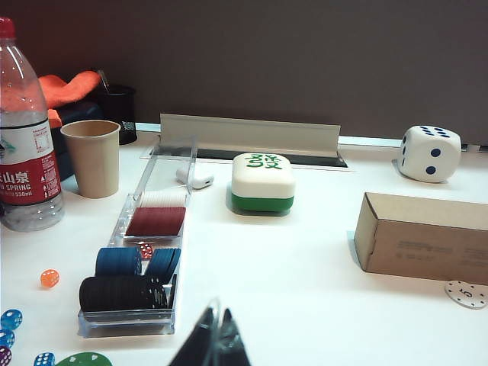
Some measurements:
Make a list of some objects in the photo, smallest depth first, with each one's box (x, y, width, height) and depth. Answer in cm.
- blue die: [0, 329, 15, 19], 27.1 cm
- blue die: [0, 310, 23, 20], 28.4 cm
- orange die: [40, 269, 19, 18], 32.7 cm
- white poker chip: [445, 281, 43, 29], 35.6 cm
- brown cardboard box: [355, 192, 133, 92], 35.8 cm
- plastic water bottle: [0, 17, 64, 215], 38.6 cm
- brown paper cup: [60, 120, 60, 78], 44.5 cm
- clear plastic chip tray: [78, 138, 119, 200], 56.2 cm
- large white die: [397, 126, 64, 56], 59.0 cm

